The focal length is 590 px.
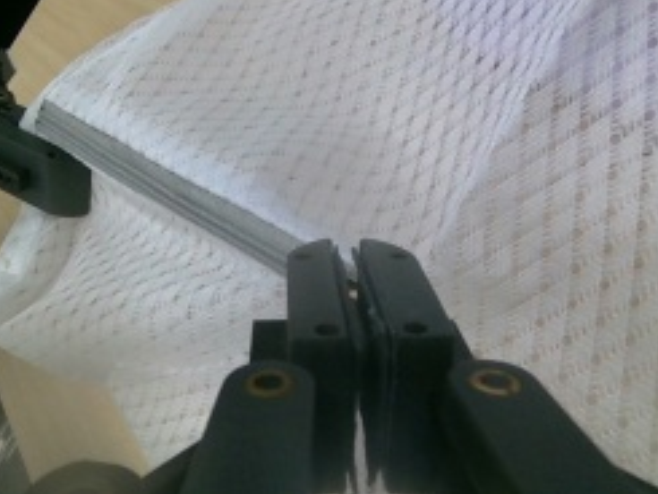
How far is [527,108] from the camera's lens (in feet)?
0.509

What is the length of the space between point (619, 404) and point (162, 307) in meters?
0.119

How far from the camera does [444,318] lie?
7.9 centimetres

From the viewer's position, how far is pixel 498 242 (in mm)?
151

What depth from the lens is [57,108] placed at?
170 mm

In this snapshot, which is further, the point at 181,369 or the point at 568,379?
the point at 181,369

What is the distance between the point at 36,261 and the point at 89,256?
18 millimetres

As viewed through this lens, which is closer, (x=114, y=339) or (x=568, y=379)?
(x=568, y=379)

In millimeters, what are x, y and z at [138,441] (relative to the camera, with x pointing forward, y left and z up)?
(212, 71, -72)

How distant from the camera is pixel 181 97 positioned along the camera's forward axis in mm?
178

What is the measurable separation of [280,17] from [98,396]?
0.165m

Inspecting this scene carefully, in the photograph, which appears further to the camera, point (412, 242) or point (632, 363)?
point (412, 242)

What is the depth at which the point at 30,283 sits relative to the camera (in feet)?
0.575

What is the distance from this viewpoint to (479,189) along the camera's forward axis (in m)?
0.158

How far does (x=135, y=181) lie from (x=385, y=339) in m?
0.109

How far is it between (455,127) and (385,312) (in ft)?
0.337

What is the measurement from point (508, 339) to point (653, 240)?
3.8cm

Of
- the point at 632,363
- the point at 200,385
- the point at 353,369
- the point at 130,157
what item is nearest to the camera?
the point at 353,369

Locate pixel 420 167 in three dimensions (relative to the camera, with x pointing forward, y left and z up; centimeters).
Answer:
(17.1, -2.6, 2.3)

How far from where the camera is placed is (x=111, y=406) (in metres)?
0.227

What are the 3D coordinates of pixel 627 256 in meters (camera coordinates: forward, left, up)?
(0.132, -0.065, -0.002)

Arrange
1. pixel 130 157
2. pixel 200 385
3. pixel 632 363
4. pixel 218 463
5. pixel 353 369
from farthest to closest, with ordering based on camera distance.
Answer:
pixel 200 385 > pixel 130 157 > pixel 632 363 > pixel 353 369 > pixel 218 463

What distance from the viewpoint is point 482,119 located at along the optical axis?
0.164 m
